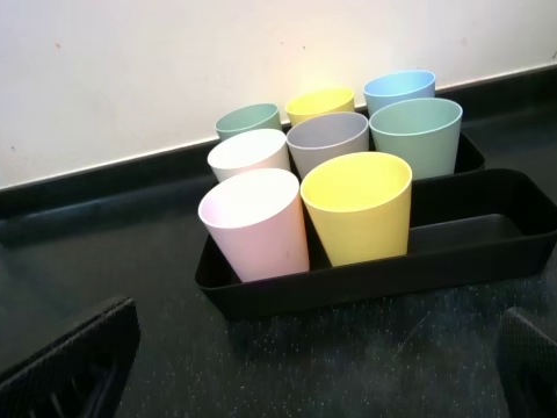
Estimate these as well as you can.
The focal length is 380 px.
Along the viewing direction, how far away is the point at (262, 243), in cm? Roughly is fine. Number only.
26
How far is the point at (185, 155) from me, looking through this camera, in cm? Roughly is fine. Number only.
51
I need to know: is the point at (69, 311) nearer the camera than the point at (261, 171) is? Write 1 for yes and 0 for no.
0
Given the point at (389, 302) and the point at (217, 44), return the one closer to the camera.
point at (389, 302)
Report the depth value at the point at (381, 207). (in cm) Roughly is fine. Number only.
23
